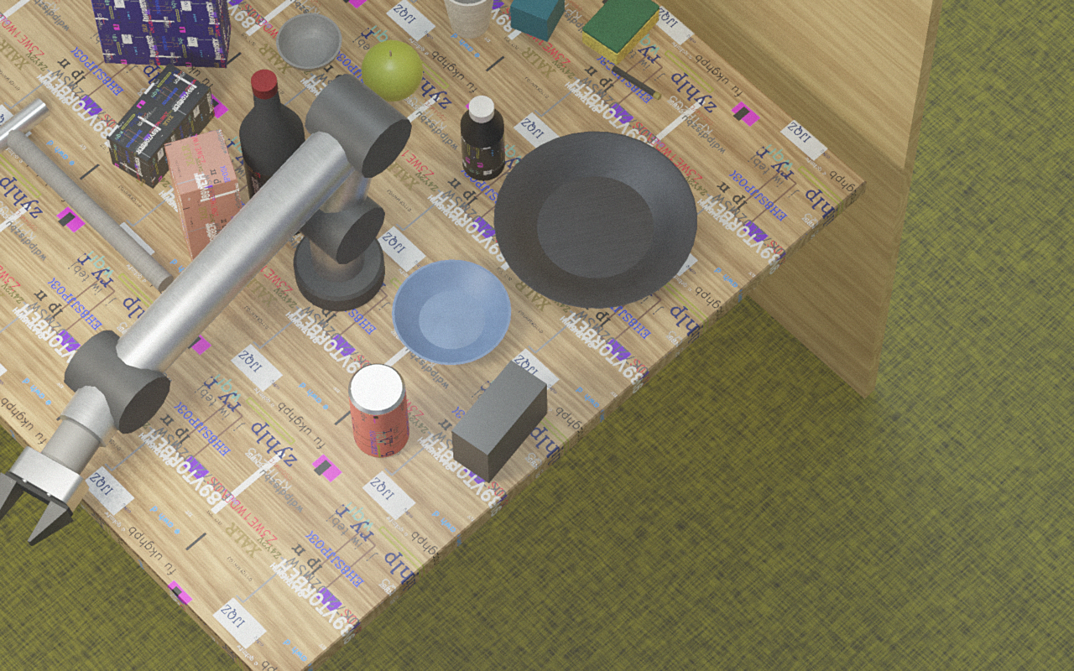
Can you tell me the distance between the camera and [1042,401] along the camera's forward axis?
4828 mm

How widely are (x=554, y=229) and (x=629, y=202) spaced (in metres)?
0.10

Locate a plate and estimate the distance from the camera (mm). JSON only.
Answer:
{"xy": [595, 220], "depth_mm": 4202}

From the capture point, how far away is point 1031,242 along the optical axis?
4.95 meters

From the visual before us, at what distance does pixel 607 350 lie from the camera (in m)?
4.12

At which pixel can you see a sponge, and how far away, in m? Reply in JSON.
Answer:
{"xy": [619, 27], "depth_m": 4.295}

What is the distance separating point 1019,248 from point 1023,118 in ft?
0.71

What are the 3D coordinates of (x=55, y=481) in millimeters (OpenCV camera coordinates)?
(-543, 165, 3907)

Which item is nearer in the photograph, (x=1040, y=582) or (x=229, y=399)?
(x=229, y=399)

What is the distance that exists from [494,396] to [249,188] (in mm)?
401

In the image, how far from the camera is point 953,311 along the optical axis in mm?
4894

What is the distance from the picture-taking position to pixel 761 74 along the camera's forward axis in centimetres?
440.3

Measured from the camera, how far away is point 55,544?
4.74 m

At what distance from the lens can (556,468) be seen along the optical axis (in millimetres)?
4786

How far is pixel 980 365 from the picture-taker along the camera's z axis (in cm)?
485.5

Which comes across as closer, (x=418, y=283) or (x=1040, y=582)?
(x=418, y=283)

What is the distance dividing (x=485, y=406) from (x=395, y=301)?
20.6 cm

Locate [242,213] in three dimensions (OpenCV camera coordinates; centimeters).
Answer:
(-33.5, -13.9, 393.9)

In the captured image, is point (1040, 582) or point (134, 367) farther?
point (1040, 582)
